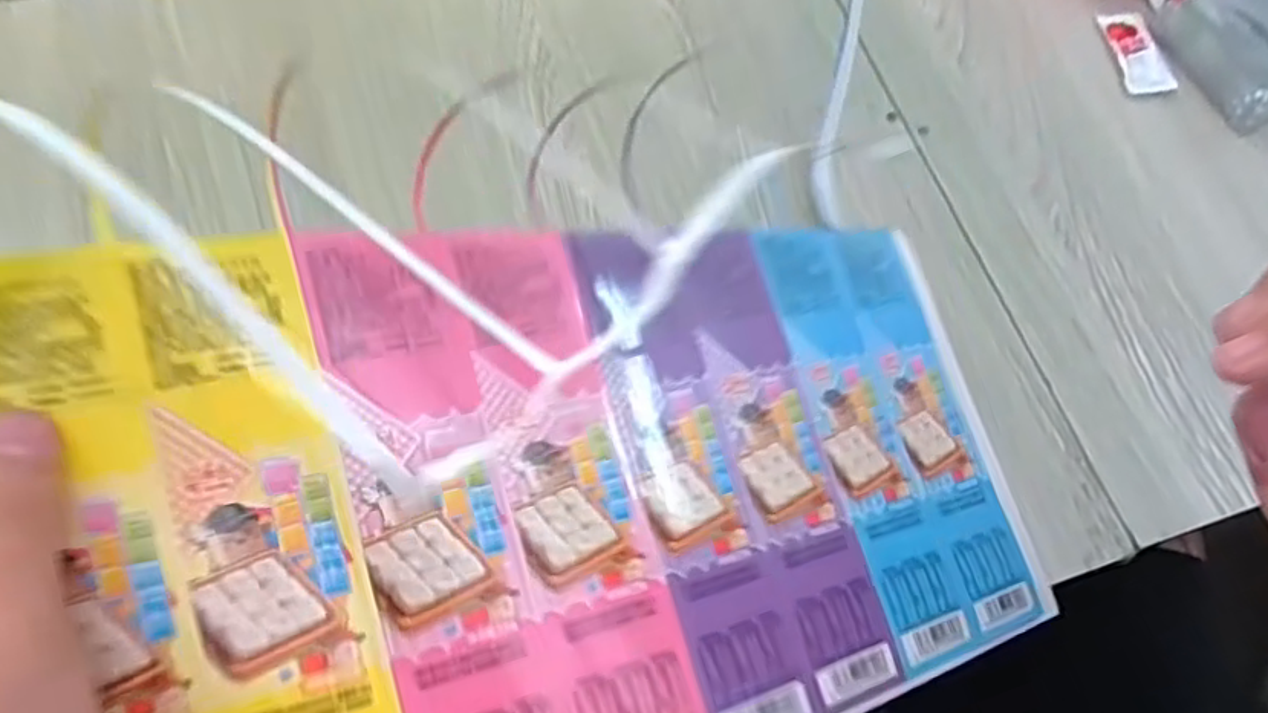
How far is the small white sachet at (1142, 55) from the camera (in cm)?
47.9
